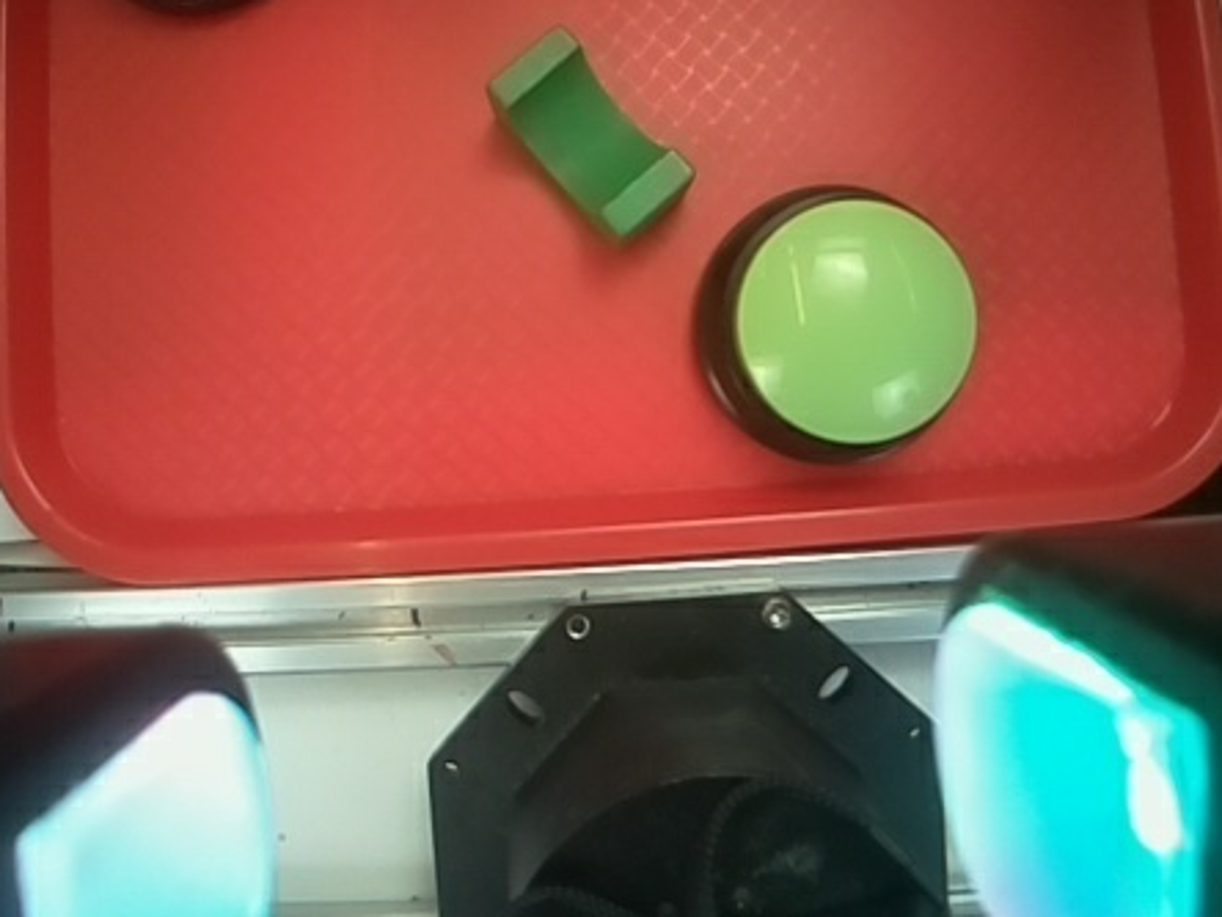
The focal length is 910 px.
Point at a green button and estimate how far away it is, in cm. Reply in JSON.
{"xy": [854, 315], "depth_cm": 27.2}
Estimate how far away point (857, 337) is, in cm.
27.2
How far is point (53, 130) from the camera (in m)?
0.310
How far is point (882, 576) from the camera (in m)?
0.299
